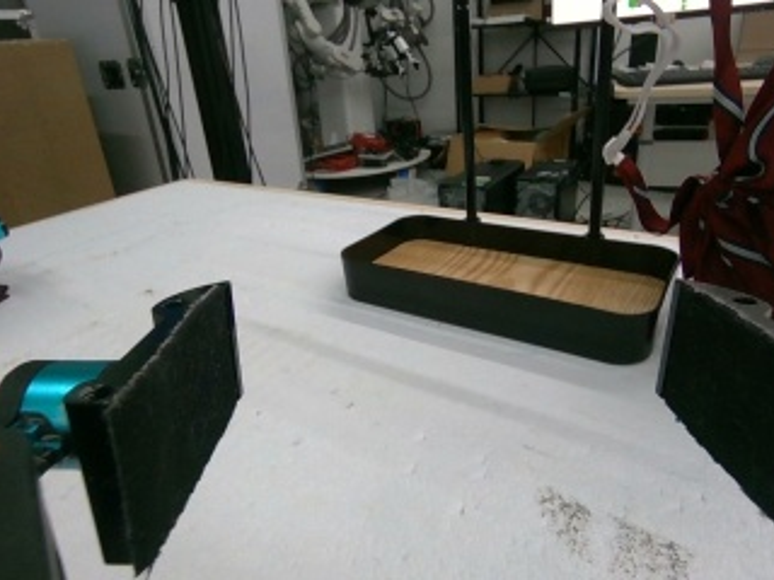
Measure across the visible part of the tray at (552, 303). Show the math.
Real size ≈ 19.0 cm
Edges: (345, 263), (659, 308)
Size in pixels = √((659 − 345)² + (308 − 263)²) = 317 px
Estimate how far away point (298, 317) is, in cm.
33.9
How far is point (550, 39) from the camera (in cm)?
296.3
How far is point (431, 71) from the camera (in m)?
3.324
